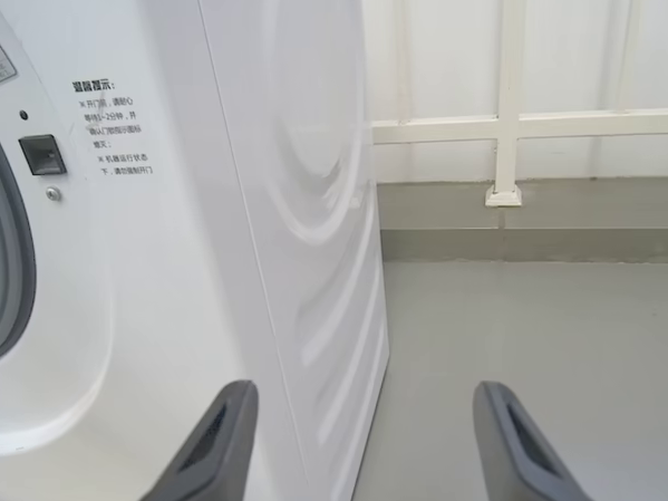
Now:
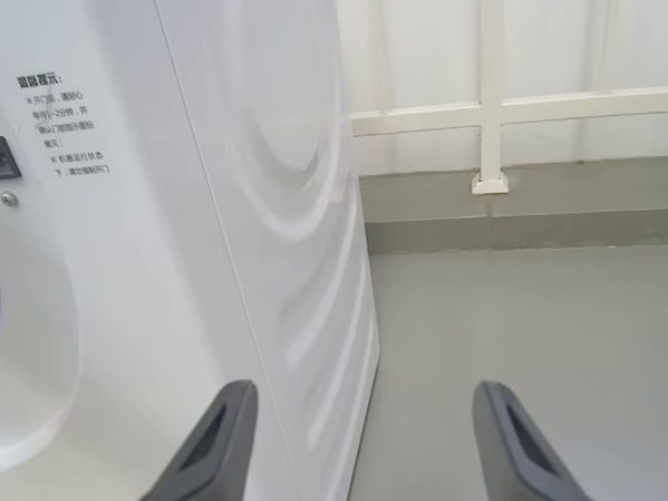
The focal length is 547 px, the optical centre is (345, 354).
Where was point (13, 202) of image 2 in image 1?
[58, 197]
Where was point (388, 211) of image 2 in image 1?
[403, 218]
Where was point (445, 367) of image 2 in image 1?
[452, 374]
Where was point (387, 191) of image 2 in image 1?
[402, 199]
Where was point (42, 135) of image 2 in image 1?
[92, 136]
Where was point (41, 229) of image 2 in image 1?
[81, 223]
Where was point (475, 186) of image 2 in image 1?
[489, 198]
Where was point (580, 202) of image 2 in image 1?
[592, 218]
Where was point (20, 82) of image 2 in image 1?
[75, 86]
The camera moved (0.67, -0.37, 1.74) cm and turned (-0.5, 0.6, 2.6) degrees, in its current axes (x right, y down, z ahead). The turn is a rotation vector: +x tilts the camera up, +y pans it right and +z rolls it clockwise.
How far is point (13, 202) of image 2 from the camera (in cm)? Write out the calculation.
Same point in image 1: (58, 197)
Lens distortion: small
Corrected for the turn = (58, 197) rotated by (0.5, -0.6, -2.6) degrees = (43, 204)
Parallax in x = 43 − 13 = 30 px
Pixels from centre = 43 − 345 = -302 px
Depth = (focal length × move right − pixels from centre × move ahead) / parallax = (547 × 0.67 − (-302) × 1.74) / 30 = (366.49 − (-525.48)) / 30 = 891.97 / 30 = 29.7 cm
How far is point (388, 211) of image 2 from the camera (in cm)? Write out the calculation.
Same point in image 1: (403, 218)
Lens distortion: small
Corrected for the turn = (403, 218) rotated by (0.5, -0.6, -2.6) degrees = (391, 211)
Parallax in x = 391 − 388 = 3 px, too small to triangulate
Depth ≈ 116.7 cm
